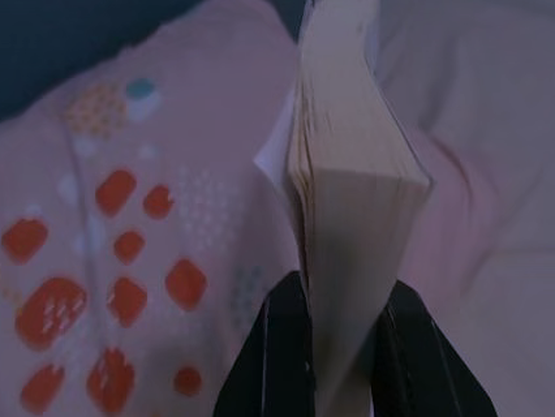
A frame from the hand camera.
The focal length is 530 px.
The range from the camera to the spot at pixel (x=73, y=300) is 334 millimetres.
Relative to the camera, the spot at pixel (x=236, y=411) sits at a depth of 70 millimetres.
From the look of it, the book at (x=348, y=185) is 76 millimetres from the camera.
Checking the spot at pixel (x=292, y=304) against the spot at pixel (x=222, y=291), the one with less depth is the spot at pixel (x=292, y=304).
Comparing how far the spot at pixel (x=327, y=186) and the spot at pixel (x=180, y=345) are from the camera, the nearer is the spot at pixel (x=327, y=186).
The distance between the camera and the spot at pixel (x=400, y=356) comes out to 75 millimetres.
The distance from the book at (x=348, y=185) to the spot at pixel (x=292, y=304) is 22 millimetres.
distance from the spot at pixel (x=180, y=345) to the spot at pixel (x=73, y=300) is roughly 73 millimetres
